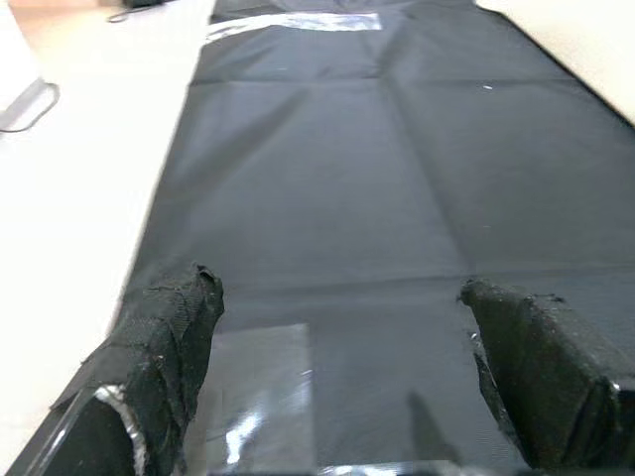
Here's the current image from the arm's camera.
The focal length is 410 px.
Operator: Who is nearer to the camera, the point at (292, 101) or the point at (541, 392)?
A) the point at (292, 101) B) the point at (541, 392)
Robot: B
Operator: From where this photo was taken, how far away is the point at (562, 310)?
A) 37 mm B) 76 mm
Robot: B
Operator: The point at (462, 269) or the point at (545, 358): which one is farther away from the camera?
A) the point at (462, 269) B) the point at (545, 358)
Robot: A
